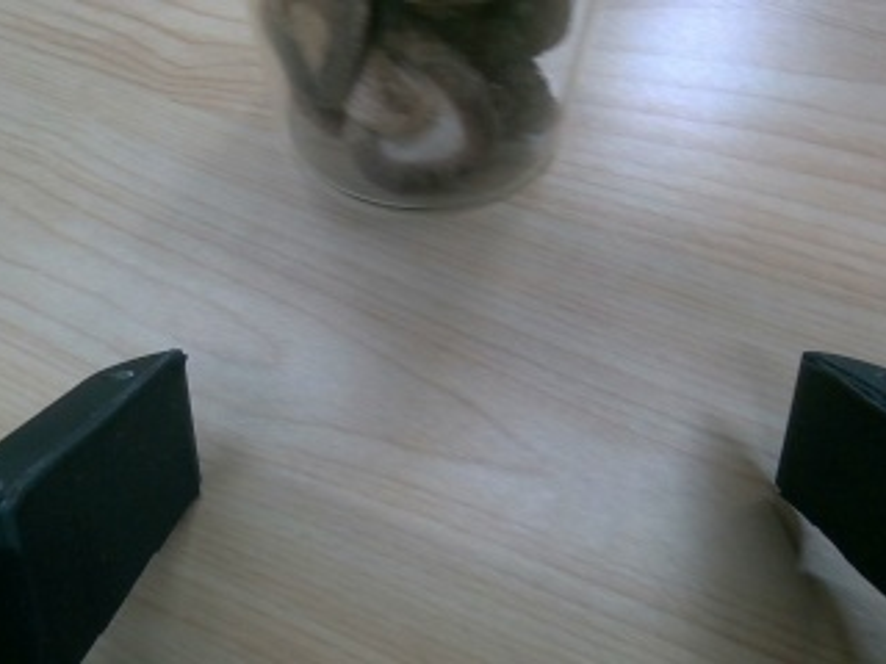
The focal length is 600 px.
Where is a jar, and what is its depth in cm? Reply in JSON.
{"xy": [427, 78], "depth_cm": 10.1}
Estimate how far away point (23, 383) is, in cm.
10.3
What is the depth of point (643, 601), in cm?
8.8
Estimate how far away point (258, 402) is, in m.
0.102
